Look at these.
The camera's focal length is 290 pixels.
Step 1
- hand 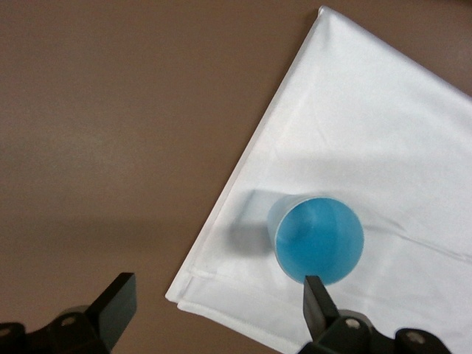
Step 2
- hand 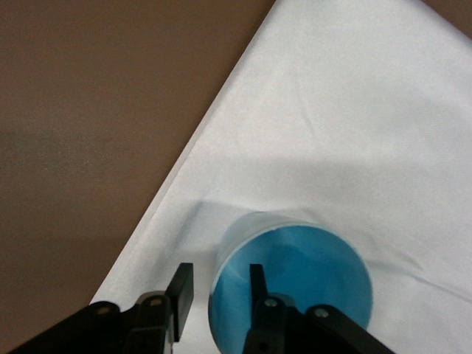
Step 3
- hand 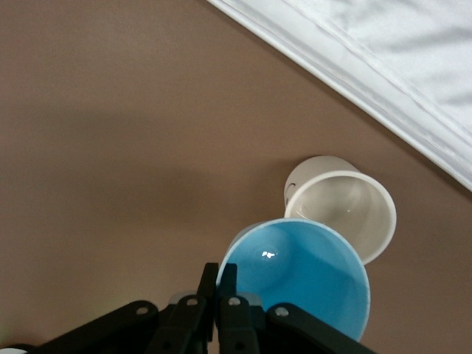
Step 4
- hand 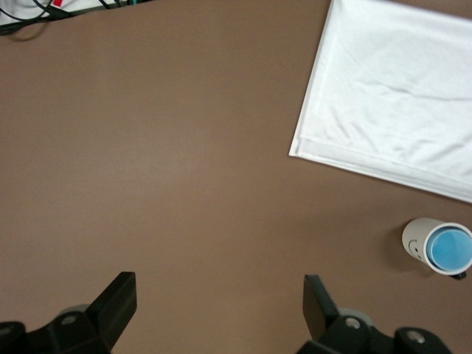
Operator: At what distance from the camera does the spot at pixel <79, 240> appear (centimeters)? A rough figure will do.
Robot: Looks like 63 cm.
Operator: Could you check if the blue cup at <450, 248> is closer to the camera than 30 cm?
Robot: No
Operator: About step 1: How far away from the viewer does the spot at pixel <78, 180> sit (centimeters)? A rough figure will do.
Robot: 29 cm.
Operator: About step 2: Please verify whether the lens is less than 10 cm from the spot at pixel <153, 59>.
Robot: No
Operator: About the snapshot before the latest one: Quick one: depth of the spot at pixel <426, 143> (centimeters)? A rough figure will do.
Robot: It's roughly 30 cm from the lens.
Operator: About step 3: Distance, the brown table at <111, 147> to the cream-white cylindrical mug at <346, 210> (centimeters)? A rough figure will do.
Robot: Around 29 cm.
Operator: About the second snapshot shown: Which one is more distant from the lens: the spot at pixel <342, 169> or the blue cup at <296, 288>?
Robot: The spot at pixel <342, 169> is further away.
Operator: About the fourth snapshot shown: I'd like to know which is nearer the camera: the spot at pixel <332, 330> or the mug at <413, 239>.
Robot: The spot at pixel <332, 330>.
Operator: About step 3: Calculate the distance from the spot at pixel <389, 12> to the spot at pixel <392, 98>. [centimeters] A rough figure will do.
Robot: Straight line: 8 cm.
